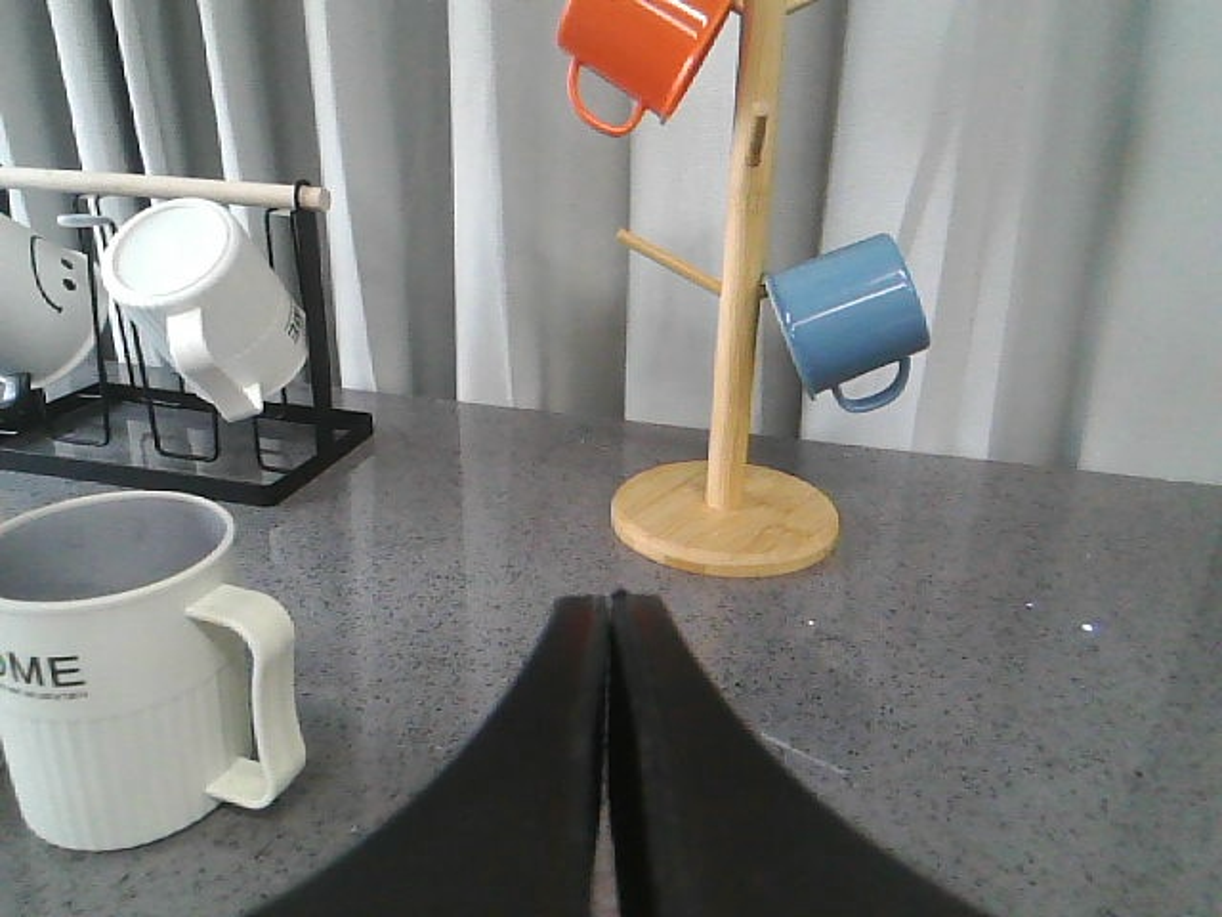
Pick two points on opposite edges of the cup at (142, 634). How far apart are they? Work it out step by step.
Actual span: about 12.1 cm
Edges: (129, 491), (161, 836)
Span in the image = sqrt((161 - 129)^2 + (836 - 491)^2) = 346 px
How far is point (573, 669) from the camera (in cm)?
9.7
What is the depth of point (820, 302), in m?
0.481
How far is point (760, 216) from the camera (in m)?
0.487
